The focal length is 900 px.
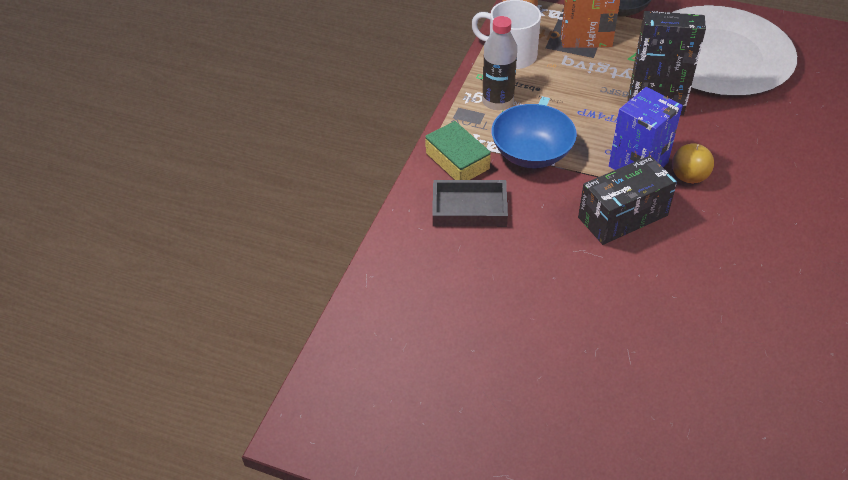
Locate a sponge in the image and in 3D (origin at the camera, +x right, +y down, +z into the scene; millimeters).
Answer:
(458,152), at (54, -138, 1423)

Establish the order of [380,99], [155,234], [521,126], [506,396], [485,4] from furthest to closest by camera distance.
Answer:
[485,4]
[380,99]
[155,234]
[521,126]
[506,396]

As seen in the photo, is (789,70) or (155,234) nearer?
(789,70)

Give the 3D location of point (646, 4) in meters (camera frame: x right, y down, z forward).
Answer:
(0.413, -0.437, 1.680)

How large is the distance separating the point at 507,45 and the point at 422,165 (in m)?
0.236

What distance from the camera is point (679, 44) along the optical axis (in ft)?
4.666

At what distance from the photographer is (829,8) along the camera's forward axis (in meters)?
3.308

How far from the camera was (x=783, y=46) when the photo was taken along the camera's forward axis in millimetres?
1623

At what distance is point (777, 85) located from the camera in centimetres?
154.8

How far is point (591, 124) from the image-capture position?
1517 millimetres

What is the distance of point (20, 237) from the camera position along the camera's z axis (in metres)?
2.644

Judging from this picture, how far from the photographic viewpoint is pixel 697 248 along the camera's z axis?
1.337 meters

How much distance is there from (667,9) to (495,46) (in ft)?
1.528

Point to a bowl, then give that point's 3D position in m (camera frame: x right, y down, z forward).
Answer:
(533,135), at (0.181, -0.173, 1.494)

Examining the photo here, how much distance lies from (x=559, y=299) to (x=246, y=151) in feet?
5.887

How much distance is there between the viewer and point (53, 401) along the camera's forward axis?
2.276m

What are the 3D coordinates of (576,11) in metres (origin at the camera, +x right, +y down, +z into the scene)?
(0.269, -0.403, 1.596)

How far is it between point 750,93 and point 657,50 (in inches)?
8.47

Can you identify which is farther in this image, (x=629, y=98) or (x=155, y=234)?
(x=155, y=234)
